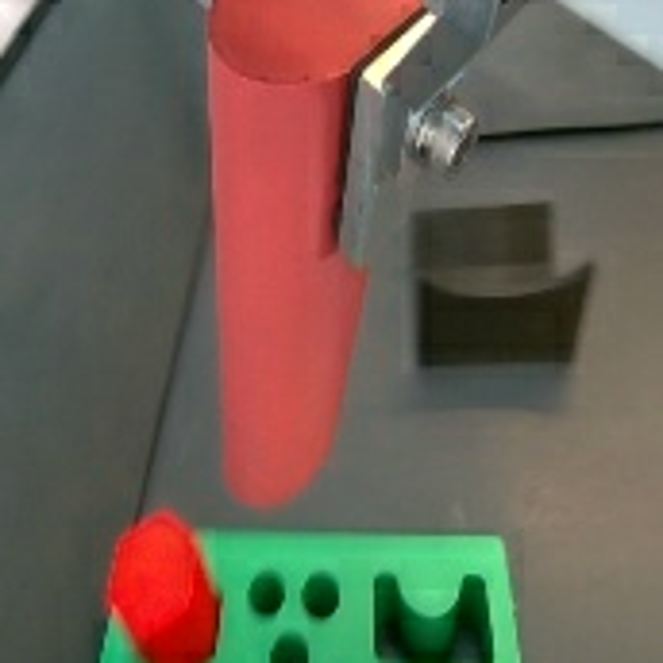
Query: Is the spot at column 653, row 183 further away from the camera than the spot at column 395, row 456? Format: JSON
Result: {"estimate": true}
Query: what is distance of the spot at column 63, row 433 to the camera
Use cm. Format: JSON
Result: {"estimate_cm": 42}
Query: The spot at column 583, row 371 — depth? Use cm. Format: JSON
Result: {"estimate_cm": 48}
